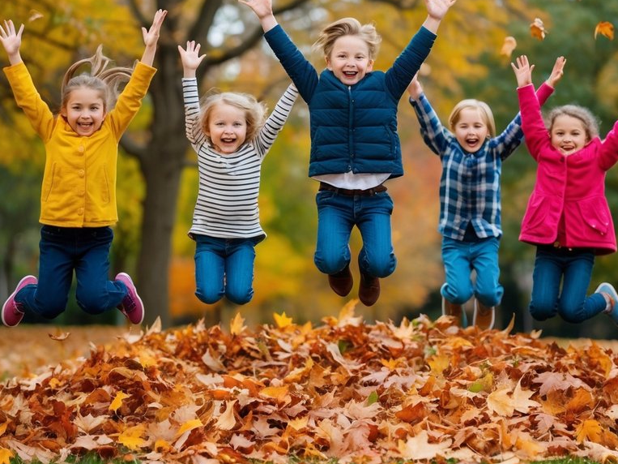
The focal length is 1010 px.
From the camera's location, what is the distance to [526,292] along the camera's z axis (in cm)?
3651

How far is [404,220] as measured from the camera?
30858mm

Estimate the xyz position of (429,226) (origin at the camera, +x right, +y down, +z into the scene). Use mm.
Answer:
(3753, -164, 31404)

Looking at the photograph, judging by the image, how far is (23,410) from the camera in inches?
238

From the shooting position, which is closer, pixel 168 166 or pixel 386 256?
pixel 386 256

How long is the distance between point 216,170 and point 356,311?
92.4 feet

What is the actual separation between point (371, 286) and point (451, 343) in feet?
2.60

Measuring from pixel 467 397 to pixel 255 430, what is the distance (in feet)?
4.16

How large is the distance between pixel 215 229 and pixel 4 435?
214 centimetres

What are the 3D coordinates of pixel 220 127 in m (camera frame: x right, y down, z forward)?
(-0.63, -0.75, 7.25)

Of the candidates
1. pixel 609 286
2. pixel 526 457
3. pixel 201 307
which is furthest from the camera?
pixel 201 307

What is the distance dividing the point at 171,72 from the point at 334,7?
154 inches

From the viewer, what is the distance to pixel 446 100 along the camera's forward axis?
57.2ft

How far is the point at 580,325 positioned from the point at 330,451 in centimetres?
3033

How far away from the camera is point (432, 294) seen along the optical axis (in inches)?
1479

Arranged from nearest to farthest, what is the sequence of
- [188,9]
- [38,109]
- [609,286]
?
[38,109] < [609,286] < [188,9]

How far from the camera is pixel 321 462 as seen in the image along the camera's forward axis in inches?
207

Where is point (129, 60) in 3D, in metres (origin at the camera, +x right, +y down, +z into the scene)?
(-3.07, -2.93, 17.31)

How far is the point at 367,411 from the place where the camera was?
19.2ft

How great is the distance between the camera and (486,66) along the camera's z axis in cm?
2534

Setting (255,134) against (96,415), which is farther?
(255,134)

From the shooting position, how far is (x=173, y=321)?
36.3 m

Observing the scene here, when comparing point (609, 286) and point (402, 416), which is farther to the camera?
point (609, 286)
